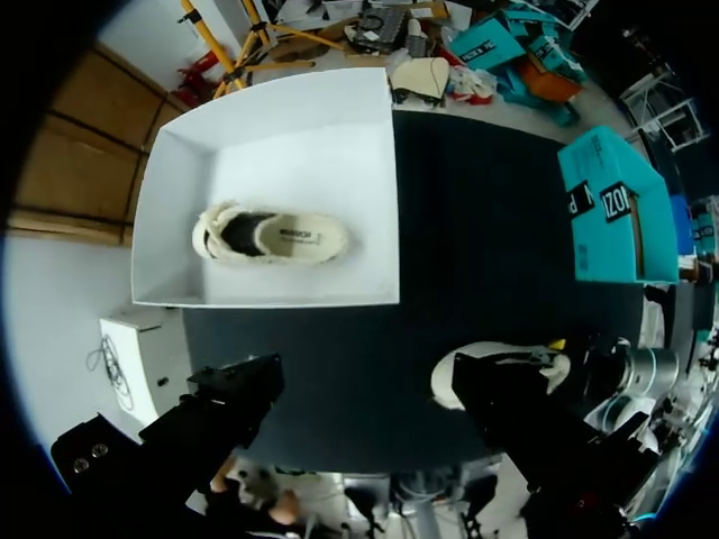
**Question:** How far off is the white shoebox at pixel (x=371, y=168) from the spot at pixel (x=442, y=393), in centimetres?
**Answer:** around 35.9 centimetres

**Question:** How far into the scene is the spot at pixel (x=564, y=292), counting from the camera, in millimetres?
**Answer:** around 336 millimetres

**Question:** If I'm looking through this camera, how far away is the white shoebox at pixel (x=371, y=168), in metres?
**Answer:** around 0.350 metres

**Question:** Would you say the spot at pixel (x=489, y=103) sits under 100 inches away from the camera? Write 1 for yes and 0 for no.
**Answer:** 1

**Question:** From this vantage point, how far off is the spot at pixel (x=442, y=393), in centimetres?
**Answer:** around 30.4 centimetres

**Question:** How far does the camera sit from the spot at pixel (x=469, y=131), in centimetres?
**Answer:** around 34.8 centimetres

